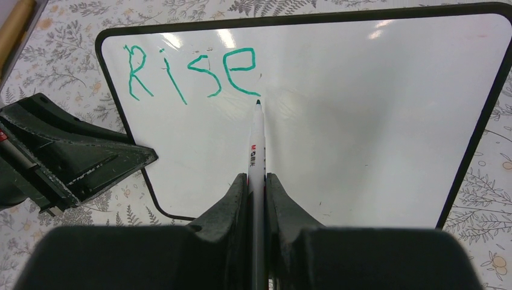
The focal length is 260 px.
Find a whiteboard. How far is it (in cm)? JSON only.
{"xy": [370, 87], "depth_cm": 18.0}
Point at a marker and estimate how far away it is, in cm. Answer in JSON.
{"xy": [256, 140], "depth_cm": 15.9}
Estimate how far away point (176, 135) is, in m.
0.247
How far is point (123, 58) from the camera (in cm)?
21.7
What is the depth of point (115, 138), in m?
0.263
